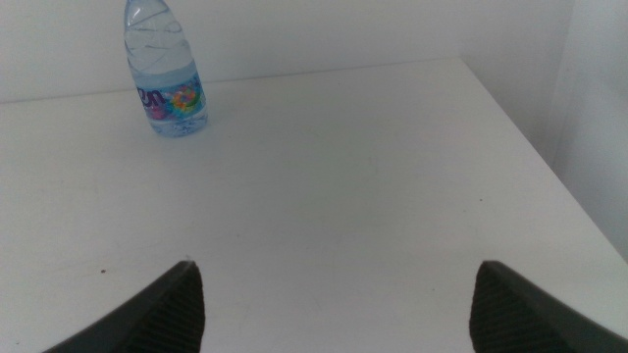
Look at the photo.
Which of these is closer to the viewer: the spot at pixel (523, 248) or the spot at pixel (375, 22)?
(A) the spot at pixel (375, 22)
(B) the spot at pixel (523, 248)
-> B
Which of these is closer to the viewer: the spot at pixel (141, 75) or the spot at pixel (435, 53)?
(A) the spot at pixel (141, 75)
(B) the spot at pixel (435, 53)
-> A
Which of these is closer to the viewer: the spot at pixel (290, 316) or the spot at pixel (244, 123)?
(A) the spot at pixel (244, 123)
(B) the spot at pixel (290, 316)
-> B
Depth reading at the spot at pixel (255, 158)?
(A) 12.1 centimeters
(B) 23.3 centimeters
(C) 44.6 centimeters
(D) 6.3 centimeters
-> C
